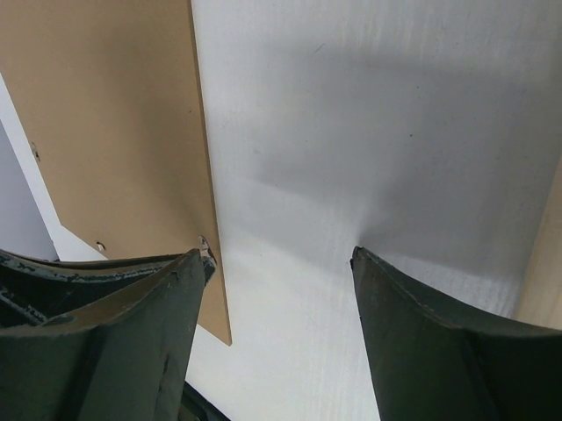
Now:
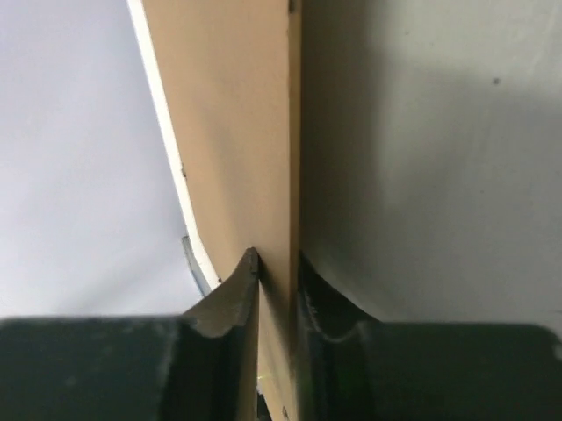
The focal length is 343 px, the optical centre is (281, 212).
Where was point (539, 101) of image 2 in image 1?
out of view
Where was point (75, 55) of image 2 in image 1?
out of view
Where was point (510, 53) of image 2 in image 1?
out of view
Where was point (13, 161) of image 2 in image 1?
out of view
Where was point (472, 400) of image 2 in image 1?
on the gripper
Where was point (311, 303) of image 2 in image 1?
on the gripper
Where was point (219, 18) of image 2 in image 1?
out of view
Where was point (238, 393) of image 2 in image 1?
on the gripper
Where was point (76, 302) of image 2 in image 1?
out of view
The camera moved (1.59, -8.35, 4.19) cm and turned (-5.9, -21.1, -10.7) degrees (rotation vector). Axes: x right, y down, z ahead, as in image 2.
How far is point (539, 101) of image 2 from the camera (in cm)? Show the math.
In image 1: out of view, so can't triangulate
Estimated depth ≈ 6.0 cm
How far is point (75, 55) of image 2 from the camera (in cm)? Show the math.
In image 1: out of view, so can't triangulate
Estimated depth ≈ 44.4 cm
